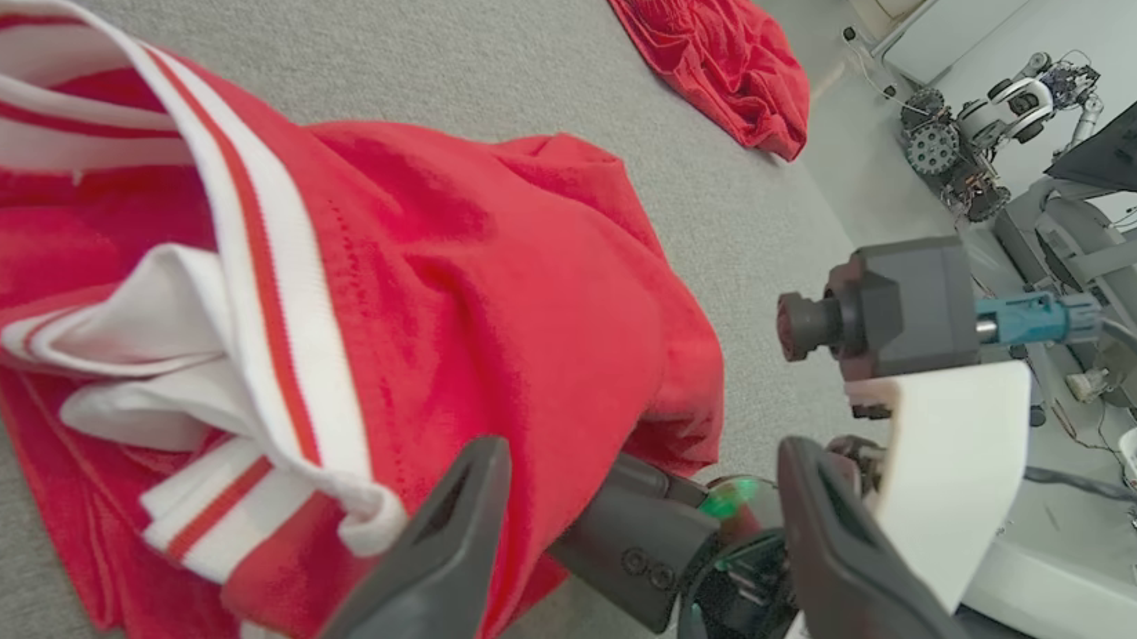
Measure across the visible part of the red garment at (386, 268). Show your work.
Actual size: about 18.3 cm
Opposite edges: (8, 429), (623, 169)
Size in pixels = sqrt((623 - 8)^2 + (429 - 169)^2) = 668 px
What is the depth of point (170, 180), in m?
0.132
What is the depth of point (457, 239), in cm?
13.5
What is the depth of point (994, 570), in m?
0.146
